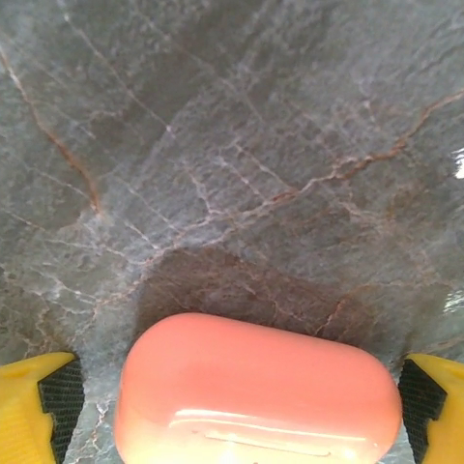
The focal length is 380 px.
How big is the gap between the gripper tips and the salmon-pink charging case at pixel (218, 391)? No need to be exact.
roughly 1 inch
